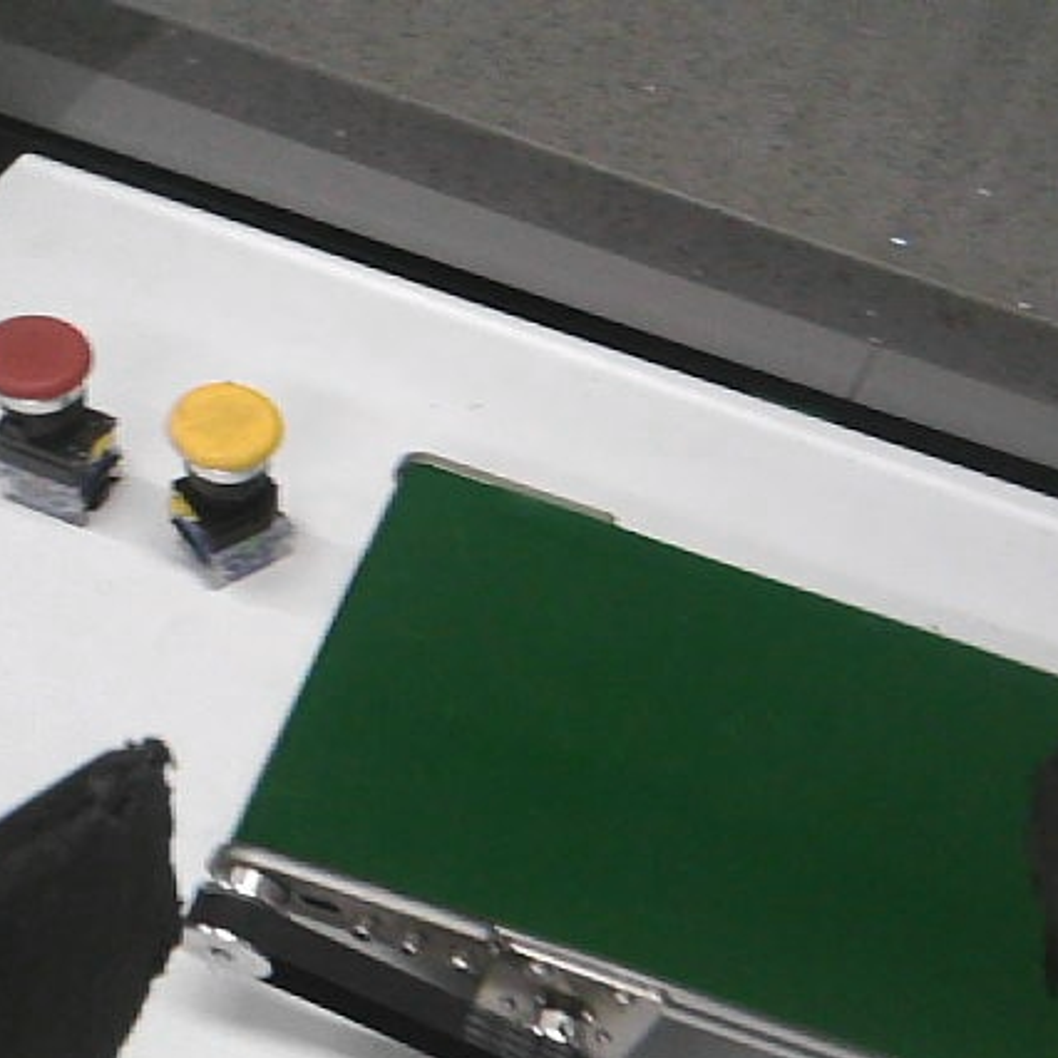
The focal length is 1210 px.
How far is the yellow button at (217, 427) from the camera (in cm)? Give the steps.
Physical size ≈ 3.6 cm
Edge pixels: (170, 427), (281, 427)
Size in pixels = 281 - 170 = 111 px
Distance = focal length * physical size / size in pixels = 1210 * 3.6 / 111 = 39.2 cm
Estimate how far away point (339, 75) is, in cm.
51.4
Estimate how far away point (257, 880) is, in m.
0.333
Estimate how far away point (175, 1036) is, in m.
0.369
